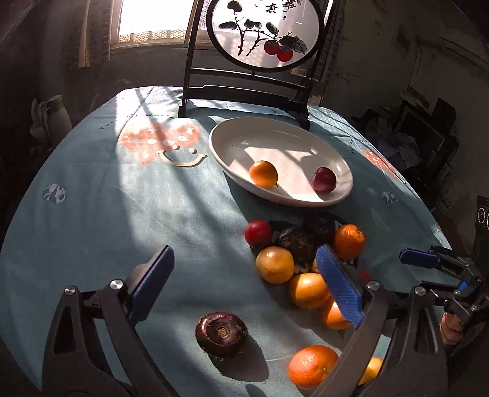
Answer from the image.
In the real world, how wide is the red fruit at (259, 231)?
roughly 2.9 centimeters
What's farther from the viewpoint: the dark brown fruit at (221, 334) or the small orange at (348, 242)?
the small orange
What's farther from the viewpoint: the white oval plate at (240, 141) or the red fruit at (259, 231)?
the white oval plate
